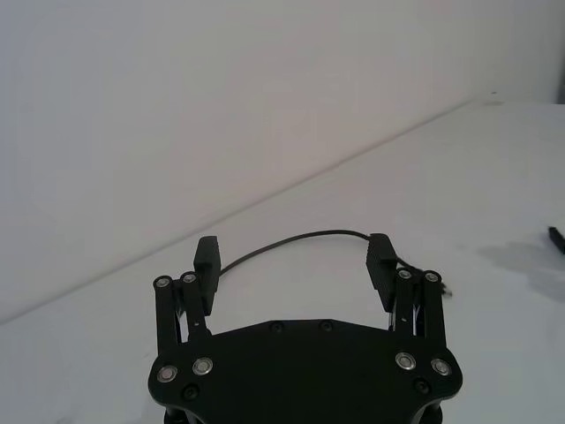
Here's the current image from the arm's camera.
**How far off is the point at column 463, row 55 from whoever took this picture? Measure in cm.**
69.4 centimeters

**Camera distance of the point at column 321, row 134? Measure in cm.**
57.2 centimeters

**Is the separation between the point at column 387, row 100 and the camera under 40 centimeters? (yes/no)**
No

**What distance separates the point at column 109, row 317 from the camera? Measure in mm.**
400 millimeters

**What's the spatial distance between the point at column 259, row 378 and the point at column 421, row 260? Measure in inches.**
11.4 inches

